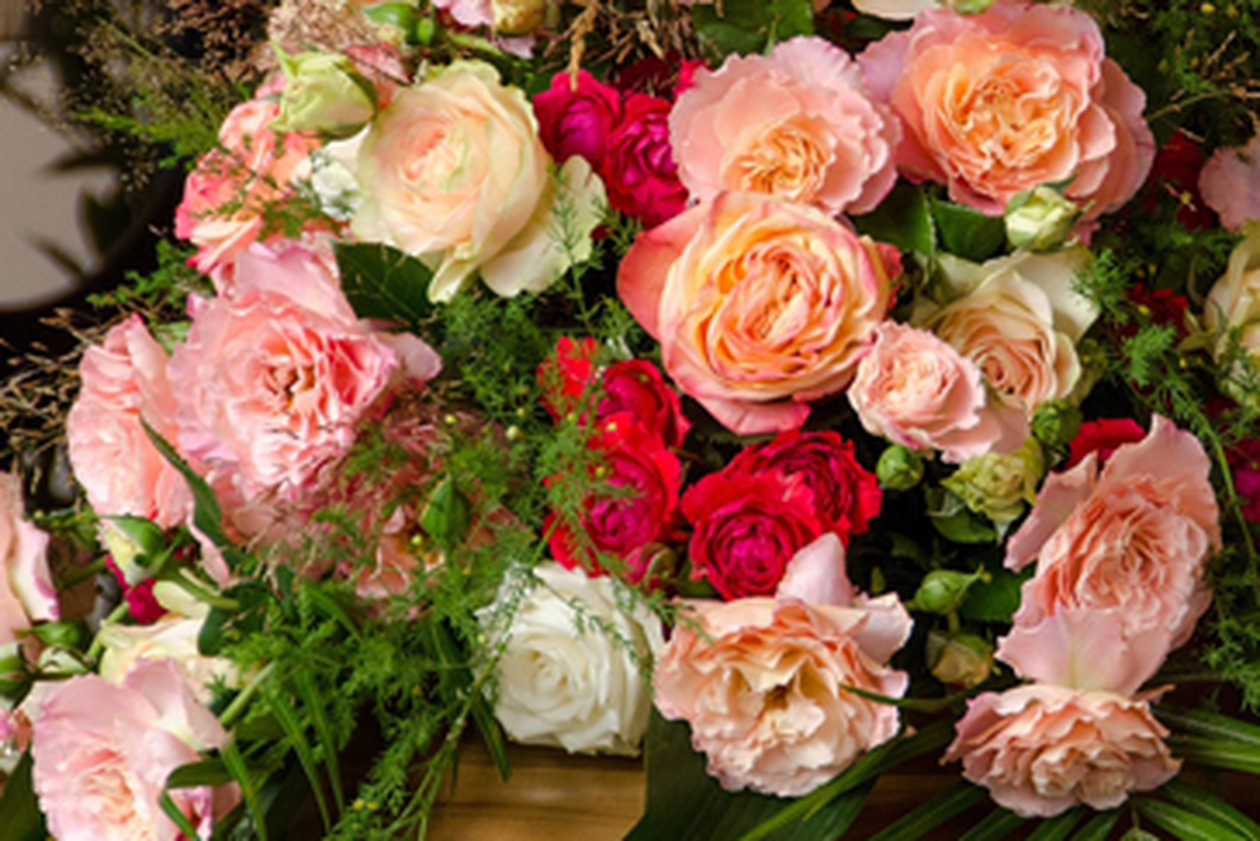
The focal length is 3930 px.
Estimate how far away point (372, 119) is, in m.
1.220
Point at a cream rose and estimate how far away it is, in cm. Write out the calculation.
Location: (759, 306)
Edges: (621, 292), (884, 316)
Span in the image = √((884 − 621)² + (316 − 292)²) = 264 px
Real span ≈ 8.0 cm
Depth = focal length × real span / span in the image = 3930 × 8.0 / 264 = 119.1 cm
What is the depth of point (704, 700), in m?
1.155
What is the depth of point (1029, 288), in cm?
121.3
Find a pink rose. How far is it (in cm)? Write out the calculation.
Location: (282, 382)
Edges: (230, 527), (330, 257)
Span in the image = √((330 − 230)² + (527 − 257)²) = 288 px
Real span ≈ 8.8 cm
Depth = focal length × real span / span in the image = 3930 × 8.8 / 288 = 120.1 cm
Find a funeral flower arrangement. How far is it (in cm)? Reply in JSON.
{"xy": [908, 389], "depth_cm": 117.6}
